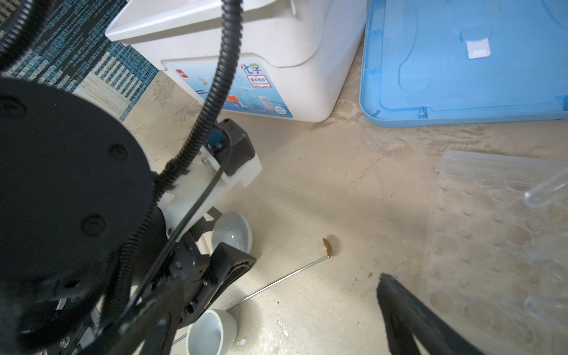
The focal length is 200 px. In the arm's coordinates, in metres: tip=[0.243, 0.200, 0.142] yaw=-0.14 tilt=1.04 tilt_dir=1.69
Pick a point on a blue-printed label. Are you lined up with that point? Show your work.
Blue-printed label: pixel (253, 96)
Spot straight below the gripper: (331, 292)
Gap right in the picture ≈ -0.067 m
Gap up in the picture ≈ 0.223 m
Picture right, in the arm's axes = (cos(yaw), sin(yaw)) = (cos(-0.14), sin(-0.14)) = (0.990, -0.140)
Picture up, in the arm's axes = (-sin(yaw), cos(yaw)) = (0.140, 0.990)
Move = gap right × picture right + gap up × picture up = -0.067 × (0.990, -0.140) + 0.223 × (0.140, 0.990) = (-0.035, 0.230) m
New position = tip + move = (0.243, 0.200) + (-0.035, 0.230) = (0.208, 0.430) m
Distance to move = √((-0.035)² + 0.230²) = 0.233 m
Lined up (within 0.02 m)? 0.233 ≥ 0.02, so no
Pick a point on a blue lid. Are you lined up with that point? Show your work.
Blue lid: pixel (462, 61)
Spot straight below the gripper: (331, 292)
Gap right in the picture ≈ 0.182 m
Gap up in the picture ≈ 0.218 m
Picture right, in the arm's axes = (cos(yaw), sin(yaw)) = (cos(-0.14), sin(-0.14)) = (0.990, -0.140)
Picture up, in the arm's axes = (-sin(yaw), cos(yaw)) = (0.140, 0.990)
Move = gap right × picture right + gap up × picture up = 0.182 × (0.990, -0.140) + 0.218 × (0.140, 0.990) = (0.211, 0.190) m
New position = tip + move = (0.243, 0.200) + (0.211, 0.190) = (0.454, 0.390) m
Distance to move = √(0.211² + 0.190²) = 0.284 m
Lined up (within 0.02 m)? 0.284 ≥ 0.02, so no
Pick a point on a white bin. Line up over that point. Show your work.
White bin: pixel (300, 36)
Spot straight below the gripper: (331, 292)
Gap right in the picture ≈ 0.022 m, ignoring height (the point only appears left of the landing spot because of the viewpoint)
Gap up in the picture ≈ 0.180 m
Picture right, in the arm's axes = (cos(yaw), sin(yaw)) = (cos(-0.14), sin(-0.14)) = (0.990, -0.140)
Picture up, in the arm's axes = (-sin(yaw), cos(yaw)) = (0.140, 0.990)
Move = gap right × picture right + gap up × picture up = 0.022 × (0.990, -0.140) + 0.180 × (0.140, 0.990) = (0.047, 0.175) m
New position = tip + move = (0.243, 0.200) + (0.047, 0.175) = (0.290, 0.375) m
Distance to move = √(0.047² + 0.175²) = 0.181 m
Already lined up (within 0.02 m)? 0.181 ≥ 0.02, so no
